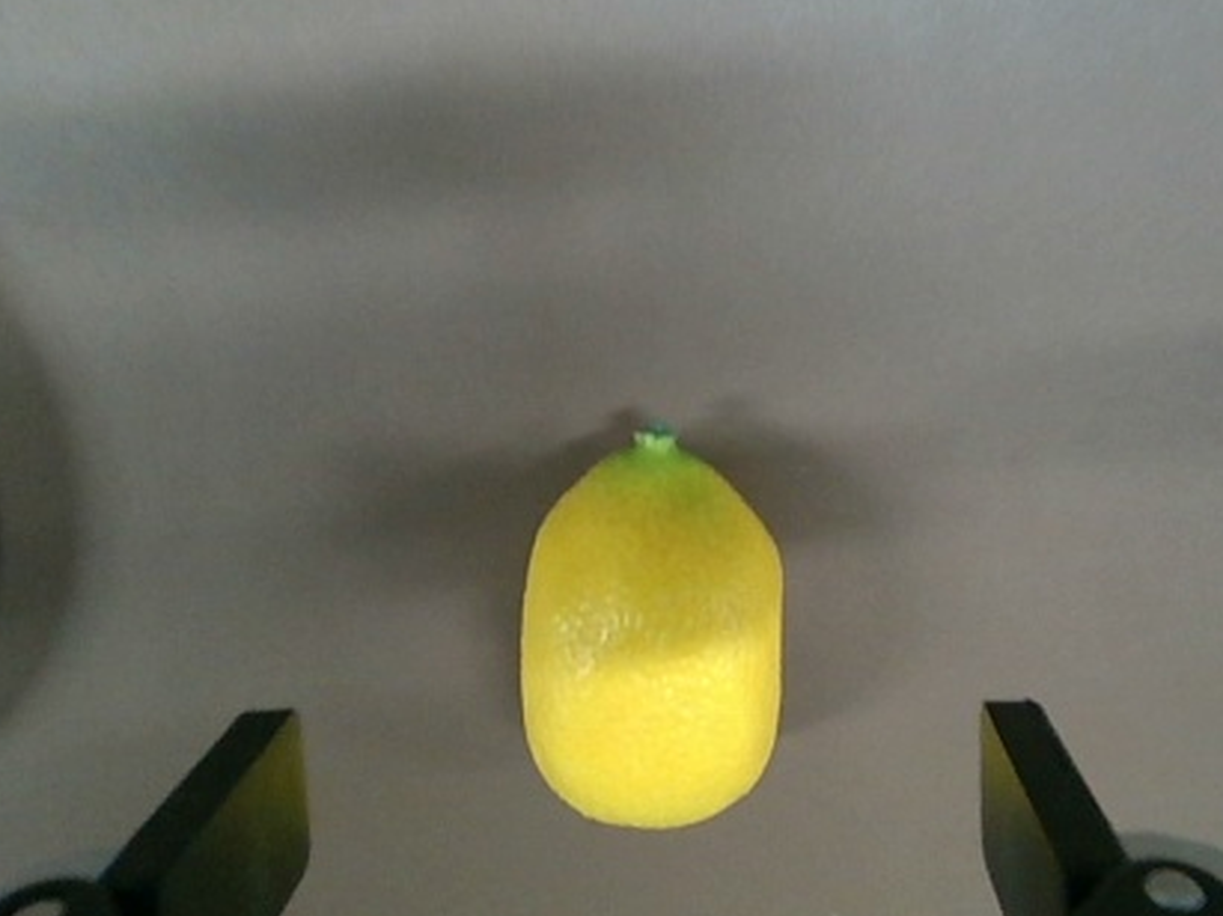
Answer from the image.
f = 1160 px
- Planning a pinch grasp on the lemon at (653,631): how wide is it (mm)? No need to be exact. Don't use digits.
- fifty-six millimetres
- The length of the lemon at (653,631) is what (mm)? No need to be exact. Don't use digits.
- eighty-seven millimetres
